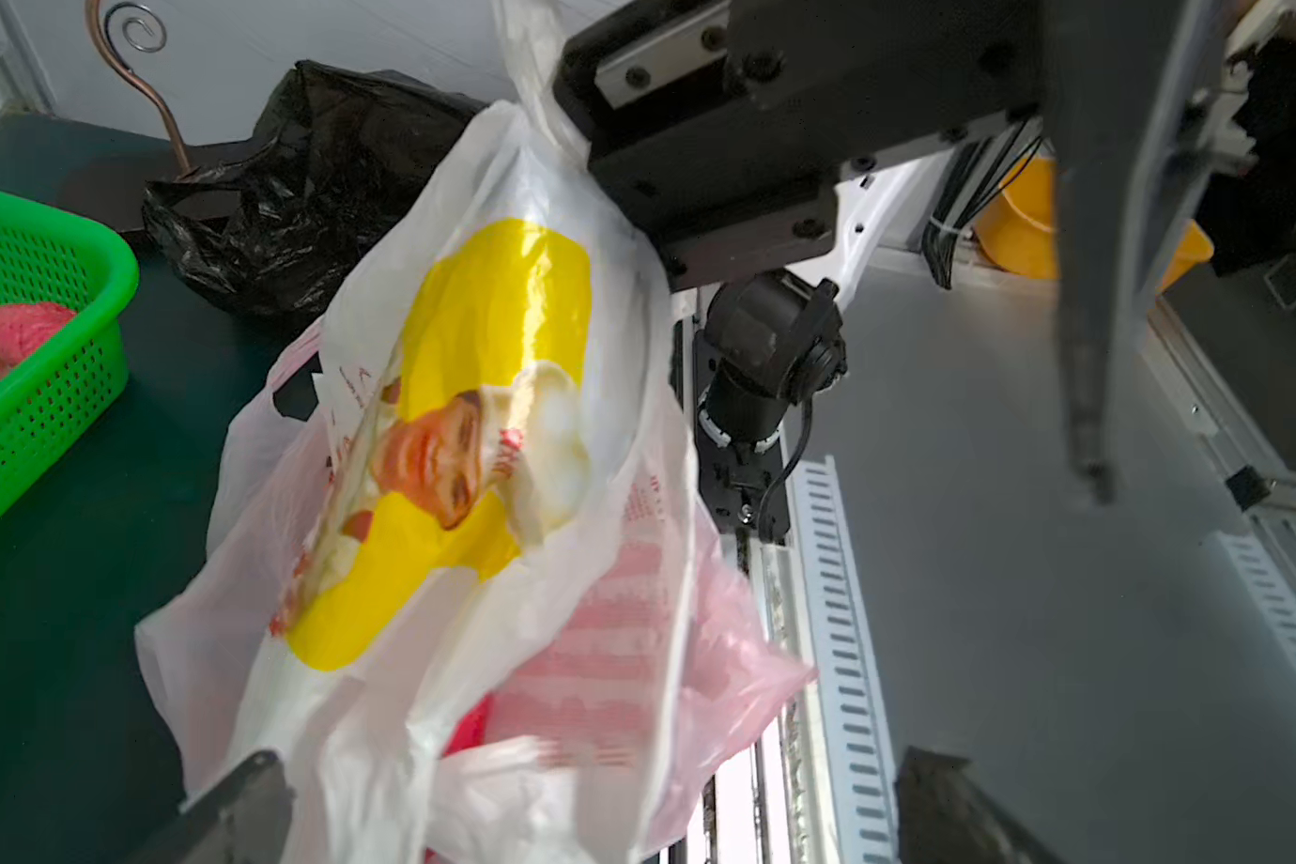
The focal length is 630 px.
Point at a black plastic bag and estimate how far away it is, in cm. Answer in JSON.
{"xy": [308, 172], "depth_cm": 46.2}
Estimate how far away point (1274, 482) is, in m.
0.559
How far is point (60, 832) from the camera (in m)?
0.307
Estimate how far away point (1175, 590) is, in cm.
50.5
